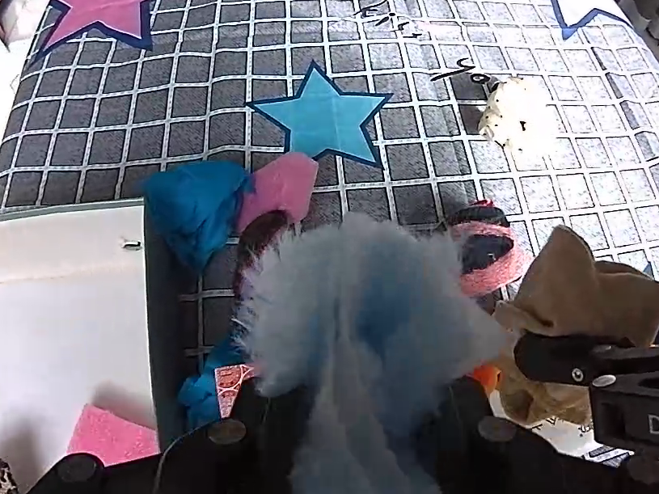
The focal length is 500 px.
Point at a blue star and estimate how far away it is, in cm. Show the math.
Position in the image: (323, 118)
Endpoints: (253, 101), (369, 118)
Size in pixels = sqrt((369 - 253)^2 + (118 - 101)^2) = 117 px
Physical size ≈ 10.9 cm
Distance from the camera = focal length * physical size / size in pixels = 500 * 10.9 / 117 = 46.6 cm
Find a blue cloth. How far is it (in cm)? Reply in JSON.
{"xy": [192, 202], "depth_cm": 33.9}
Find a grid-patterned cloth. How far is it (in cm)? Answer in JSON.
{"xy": [386, 2], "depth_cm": 53.5}
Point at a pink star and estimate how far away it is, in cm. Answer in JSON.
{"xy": [107, 2], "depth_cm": 50.7}
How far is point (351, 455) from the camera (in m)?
0.072
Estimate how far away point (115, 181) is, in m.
0.401
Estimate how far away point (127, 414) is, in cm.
30.5
